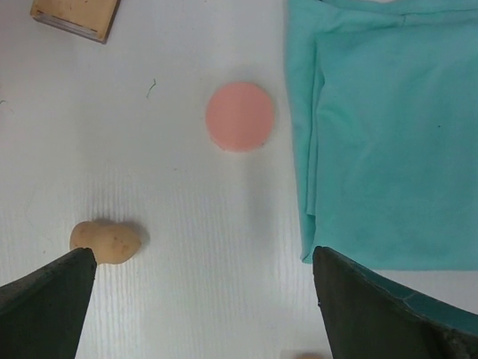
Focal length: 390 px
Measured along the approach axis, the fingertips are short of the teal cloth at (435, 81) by 180 millimeters.
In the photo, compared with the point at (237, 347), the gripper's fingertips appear higher.
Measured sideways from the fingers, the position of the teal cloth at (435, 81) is 178 millimeters right.
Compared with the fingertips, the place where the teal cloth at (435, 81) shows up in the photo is higher.
